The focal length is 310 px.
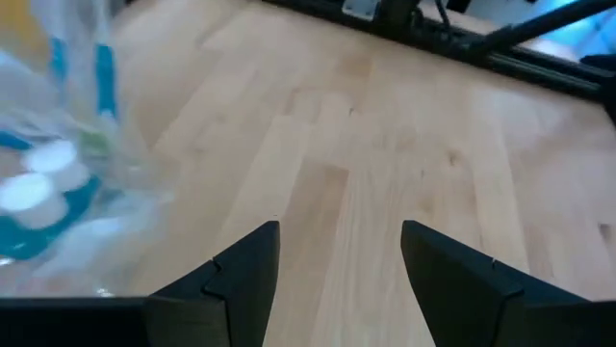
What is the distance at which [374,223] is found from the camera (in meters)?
0.288

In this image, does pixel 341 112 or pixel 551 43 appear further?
pixel 551 43

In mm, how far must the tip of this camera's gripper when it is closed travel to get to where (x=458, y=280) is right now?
45

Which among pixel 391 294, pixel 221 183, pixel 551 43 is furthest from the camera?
pixel 551 43

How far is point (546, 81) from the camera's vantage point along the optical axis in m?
0.480

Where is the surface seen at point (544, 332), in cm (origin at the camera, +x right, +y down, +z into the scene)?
(3.7, 2.5, 4.9)

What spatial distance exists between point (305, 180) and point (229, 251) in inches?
8.79

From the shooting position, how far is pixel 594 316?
4.1 centimetres

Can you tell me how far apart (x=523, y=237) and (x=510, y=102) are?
0.229 m

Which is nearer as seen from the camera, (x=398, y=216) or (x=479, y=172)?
(x=398, y=216)

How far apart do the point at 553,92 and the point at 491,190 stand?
0.917 feet

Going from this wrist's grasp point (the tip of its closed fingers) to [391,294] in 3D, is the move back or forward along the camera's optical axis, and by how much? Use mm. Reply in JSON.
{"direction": "forward", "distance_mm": 142}

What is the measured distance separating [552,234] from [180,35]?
0.492 metres

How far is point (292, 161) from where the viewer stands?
31.4 centimetres

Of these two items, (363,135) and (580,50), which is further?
(580,50)

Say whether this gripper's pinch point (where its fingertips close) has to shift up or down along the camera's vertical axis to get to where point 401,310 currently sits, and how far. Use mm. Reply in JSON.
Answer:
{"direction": "down", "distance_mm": 87}

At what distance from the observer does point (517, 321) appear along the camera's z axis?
5.4 cm

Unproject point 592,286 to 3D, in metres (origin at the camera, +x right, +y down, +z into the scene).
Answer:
(0.263, 0.103, 0.288)

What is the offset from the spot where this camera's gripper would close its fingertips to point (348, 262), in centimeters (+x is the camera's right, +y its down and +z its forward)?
(2.2, 5.3, 15.2)

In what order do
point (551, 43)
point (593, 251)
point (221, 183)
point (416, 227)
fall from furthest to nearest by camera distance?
point (551, 43)
point (593, 251)
point (221, 183)
point (416, 227)

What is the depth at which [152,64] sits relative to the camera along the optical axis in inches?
14.25

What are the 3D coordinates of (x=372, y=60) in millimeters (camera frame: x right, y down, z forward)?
(88, -166, 445)

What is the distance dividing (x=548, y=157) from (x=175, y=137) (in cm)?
44.1

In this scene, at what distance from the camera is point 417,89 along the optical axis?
0.424 m

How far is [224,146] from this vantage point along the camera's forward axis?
31.0 cm

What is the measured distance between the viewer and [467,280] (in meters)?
0.069

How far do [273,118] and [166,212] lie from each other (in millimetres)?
150
